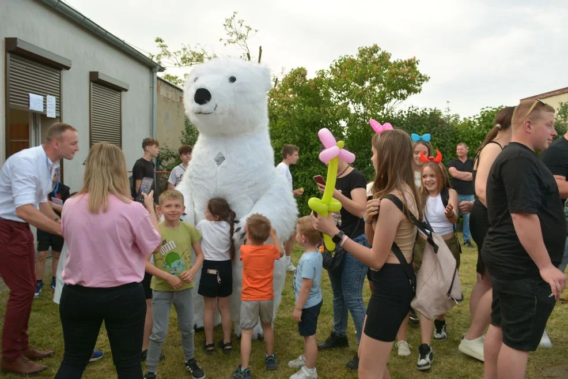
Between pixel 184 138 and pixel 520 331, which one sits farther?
pixel 184 138

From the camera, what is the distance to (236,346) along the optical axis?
145 inches

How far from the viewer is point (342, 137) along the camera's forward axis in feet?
32.4

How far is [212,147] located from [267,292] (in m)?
1.34

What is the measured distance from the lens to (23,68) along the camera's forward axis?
20.5ft

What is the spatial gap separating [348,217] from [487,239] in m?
1.17

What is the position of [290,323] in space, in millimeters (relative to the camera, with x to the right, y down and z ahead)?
(62, 1255, 4238)

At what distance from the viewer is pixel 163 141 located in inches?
481

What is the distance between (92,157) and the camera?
2.19 meters

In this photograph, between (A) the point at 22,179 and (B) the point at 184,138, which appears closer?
(A) the point at 22,179

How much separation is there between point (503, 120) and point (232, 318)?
2633 millimetres

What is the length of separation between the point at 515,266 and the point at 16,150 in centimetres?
649

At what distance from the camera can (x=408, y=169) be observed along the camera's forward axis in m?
2.26

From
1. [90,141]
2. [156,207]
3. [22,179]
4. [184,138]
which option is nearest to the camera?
[22,179]

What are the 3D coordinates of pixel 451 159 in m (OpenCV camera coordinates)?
(3.65, -0.65, 9.81)

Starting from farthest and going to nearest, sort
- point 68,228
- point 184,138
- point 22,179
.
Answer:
point 184,138, point 22,179, point 68,228

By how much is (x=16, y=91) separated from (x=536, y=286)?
21.1 ft

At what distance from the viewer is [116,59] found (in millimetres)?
9258

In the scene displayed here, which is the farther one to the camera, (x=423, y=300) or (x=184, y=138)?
(x=184, y=138)

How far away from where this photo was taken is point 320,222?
2094mm

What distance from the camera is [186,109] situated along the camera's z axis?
385cm

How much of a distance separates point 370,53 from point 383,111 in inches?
123

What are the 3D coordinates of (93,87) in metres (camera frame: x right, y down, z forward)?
(-3.52, -1.87, 8.33)
